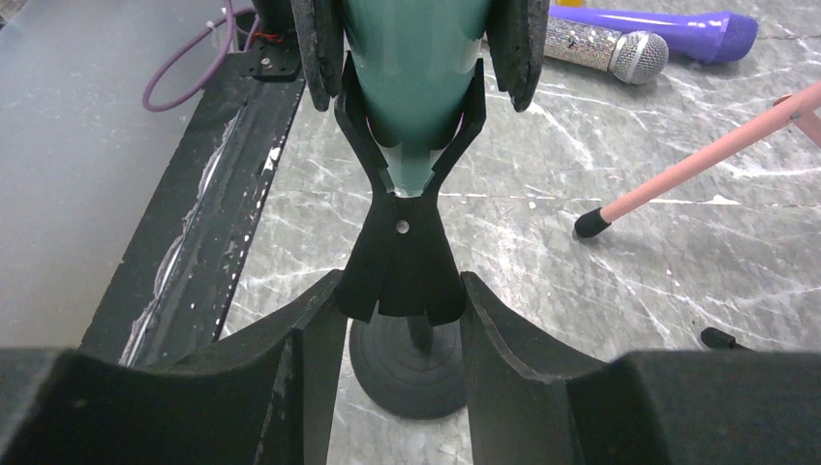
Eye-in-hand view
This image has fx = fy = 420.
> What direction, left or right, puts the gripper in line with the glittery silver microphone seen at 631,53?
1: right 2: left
1: right
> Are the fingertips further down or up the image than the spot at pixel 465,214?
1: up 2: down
2: down
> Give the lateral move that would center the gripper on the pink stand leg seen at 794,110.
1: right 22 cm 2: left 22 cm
1: right 22 cm
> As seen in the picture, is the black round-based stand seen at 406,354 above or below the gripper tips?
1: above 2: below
2: below
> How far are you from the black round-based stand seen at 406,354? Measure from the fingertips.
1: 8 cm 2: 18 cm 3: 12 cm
2: 18 cm
